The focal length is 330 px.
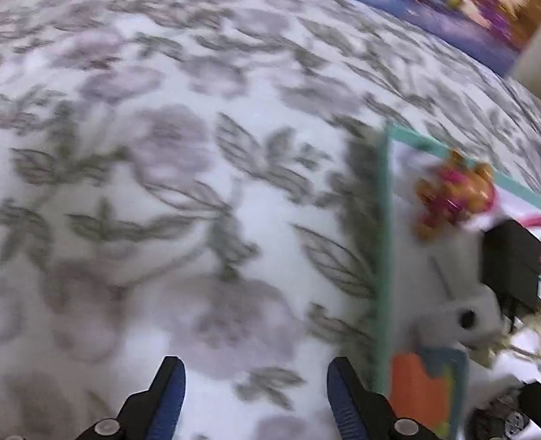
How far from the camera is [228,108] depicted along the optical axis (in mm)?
235

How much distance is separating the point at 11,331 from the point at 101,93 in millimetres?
186

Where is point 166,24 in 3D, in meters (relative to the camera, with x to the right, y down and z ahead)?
(-0.095, -0.194, 0.269)

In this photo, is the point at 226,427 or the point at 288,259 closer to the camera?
the point at 226,427

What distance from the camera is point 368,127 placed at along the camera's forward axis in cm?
25.4

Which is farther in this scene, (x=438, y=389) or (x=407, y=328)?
(x=407, y=328)

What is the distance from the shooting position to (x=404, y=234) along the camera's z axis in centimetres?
21.2

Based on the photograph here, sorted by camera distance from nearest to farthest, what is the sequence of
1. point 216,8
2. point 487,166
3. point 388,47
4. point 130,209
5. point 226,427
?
point 226,427
point 130,209
point 487,166
point 216,8
point 388,47

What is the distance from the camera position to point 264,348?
6.51 inches

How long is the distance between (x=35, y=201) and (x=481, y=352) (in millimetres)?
319

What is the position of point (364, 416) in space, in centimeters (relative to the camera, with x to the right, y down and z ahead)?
(2.6, 5.1, 7.4)

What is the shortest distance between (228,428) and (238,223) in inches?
4.56

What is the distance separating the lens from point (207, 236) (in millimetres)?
188

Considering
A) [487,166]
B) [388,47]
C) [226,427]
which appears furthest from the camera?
[388,47]

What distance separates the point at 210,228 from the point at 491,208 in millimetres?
204

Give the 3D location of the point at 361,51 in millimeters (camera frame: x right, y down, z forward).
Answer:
(95, -180, 306)

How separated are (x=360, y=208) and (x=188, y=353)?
14.3 centimetres

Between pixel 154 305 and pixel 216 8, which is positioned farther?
pixel 216 8

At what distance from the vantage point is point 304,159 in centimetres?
22.6

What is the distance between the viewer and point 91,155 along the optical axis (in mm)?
198

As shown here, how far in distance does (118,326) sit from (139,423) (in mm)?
99

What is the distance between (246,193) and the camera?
0.673 feet

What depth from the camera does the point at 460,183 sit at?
197 mm
